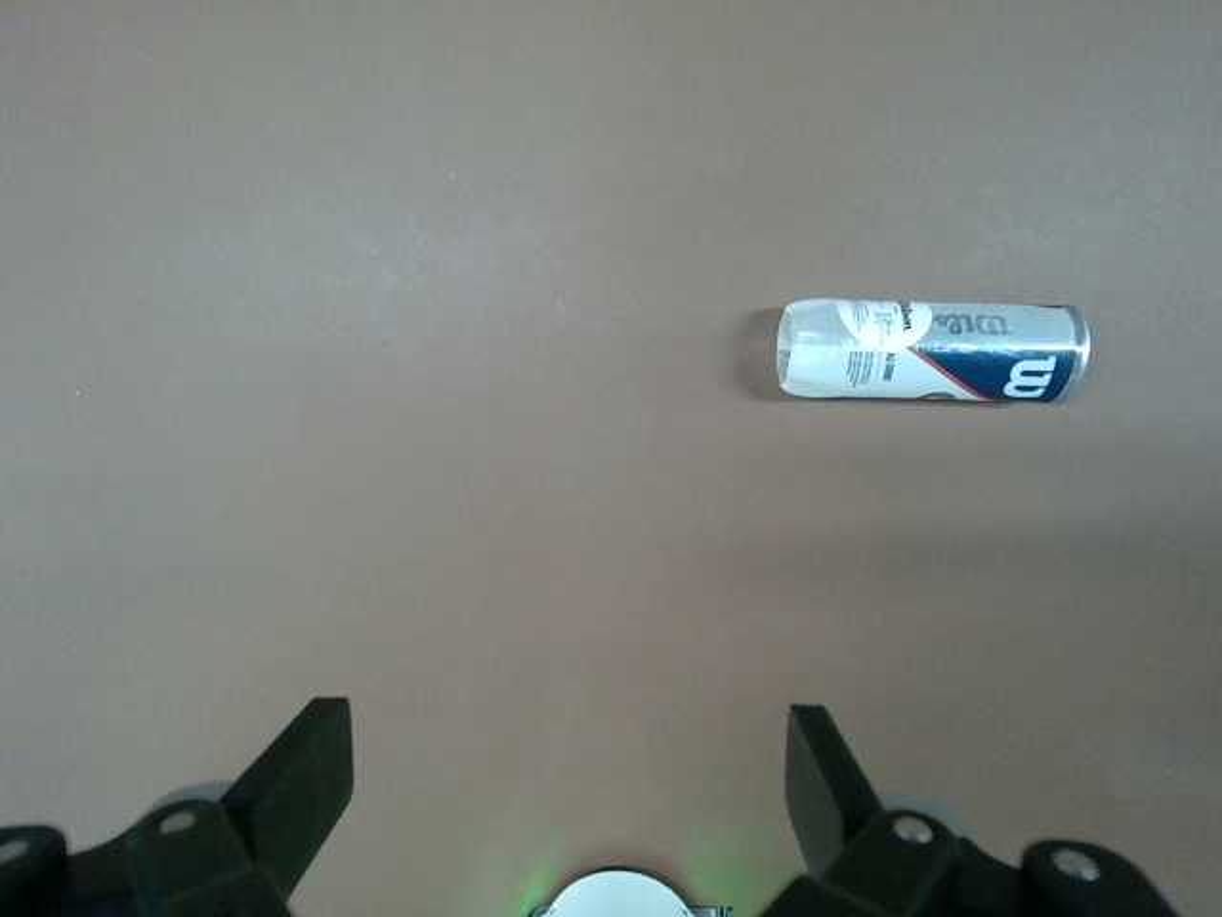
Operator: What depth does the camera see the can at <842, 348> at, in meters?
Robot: 0.541 meters
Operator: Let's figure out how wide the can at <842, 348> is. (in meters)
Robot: 0.069 meters
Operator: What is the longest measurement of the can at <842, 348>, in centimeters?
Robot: 22.2 centimeters
